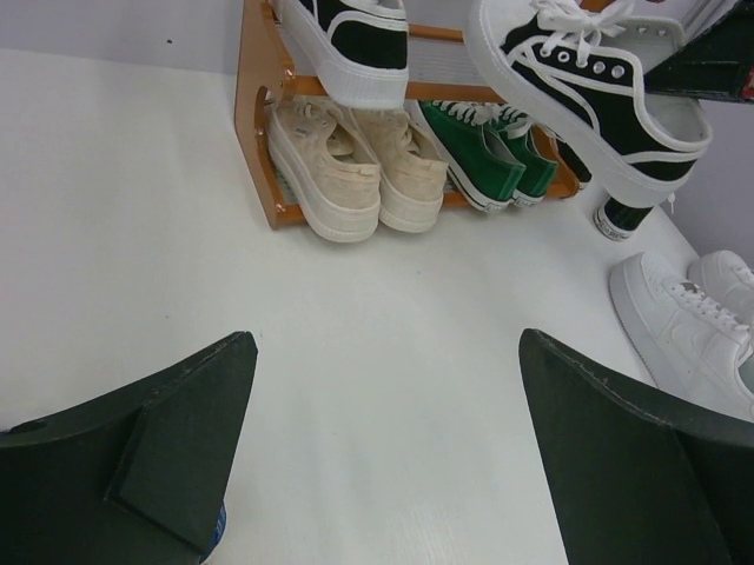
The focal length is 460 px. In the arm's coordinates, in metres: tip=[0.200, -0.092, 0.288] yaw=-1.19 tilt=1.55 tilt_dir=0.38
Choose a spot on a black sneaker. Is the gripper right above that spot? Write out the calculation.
Black sneaker: pixel (355, 40)
Spot straight below the gripper: (276, 521)
Offset right in the picture: about -0.014 m, after correcting for the viewing angle (in raw pixels, the point is right of the landing spot)
Offset up in the picture: about 0.322 m
Picture right, in the arm's axes = (cos(yaw), sin(yaw)) = (cos(-1.19), sin(-1.19)) = (0.372, -0.928)
Picture up, in the arm's axes = (-sin(yaw), cos(yaw)) = (0.928, 0.372)
Move = offset right * picture right + offset up * picture up = -0.014 * (0.372, -0.928) + 0.322 * (0.928, 0.372) = (0.294, 0.133) m
Goal = tip + move = (0.200, -0.092) + (0.294, 0.133) = (0.494, 0.041) m
Length of the move = sqrt(0.294^2 + 0.133^2) = 0.323 m
Lined up (within 0.02 m)? 0.323 >= 0.02, so no
